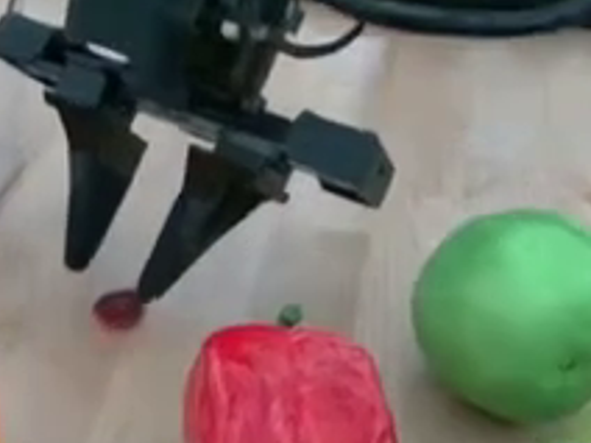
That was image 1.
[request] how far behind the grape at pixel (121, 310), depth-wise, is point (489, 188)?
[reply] 4.5 in
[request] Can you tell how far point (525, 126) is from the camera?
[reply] 22.5 in
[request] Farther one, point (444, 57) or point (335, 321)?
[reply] point (444, 57)
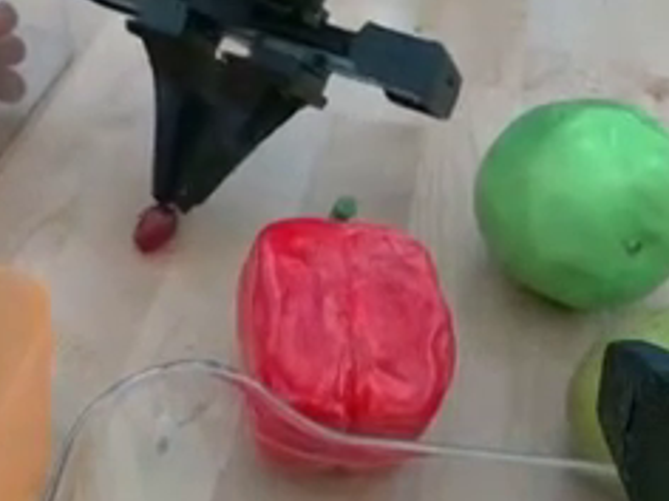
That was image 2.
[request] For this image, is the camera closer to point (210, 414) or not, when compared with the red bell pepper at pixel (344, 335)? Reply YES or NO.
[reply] NO
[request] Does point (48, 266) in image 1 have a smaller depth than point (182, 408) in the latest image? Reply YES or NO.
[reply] NO
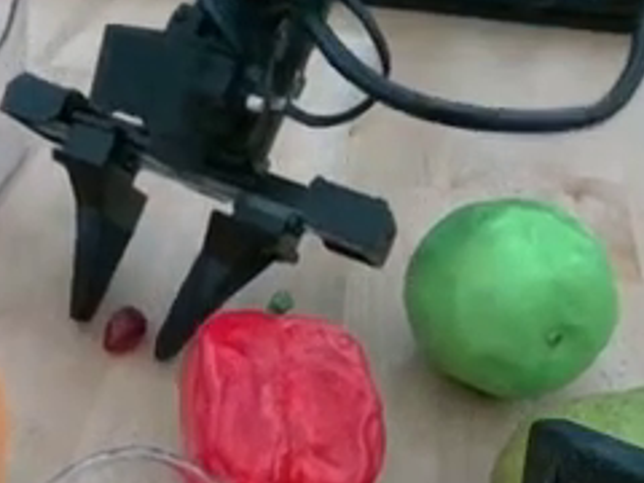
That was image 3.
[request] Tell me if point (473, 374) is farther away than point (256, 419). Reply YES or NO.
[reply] YES
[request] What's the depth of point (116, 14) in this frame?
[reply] 25.4 in
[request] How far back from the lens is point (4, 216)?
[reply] 17.4 in
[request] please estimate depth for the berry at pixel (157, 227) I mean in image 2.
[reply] 15.0 in
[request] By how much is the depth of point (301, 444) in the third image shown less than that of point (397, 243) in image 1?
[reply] 7.3 in
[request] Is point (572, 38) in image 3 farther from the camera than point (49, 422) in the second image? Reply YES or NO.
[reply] YES
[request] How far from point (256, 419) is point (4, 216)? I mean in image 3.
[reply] 9.1 in
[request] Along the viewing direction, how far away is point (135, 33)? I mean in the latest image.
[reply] 12.5 in
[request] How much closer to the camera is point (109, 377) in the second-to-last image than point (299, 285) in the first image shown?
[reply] 3.8 in
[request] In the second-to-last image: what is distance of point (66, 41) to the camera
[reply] 18.8 in
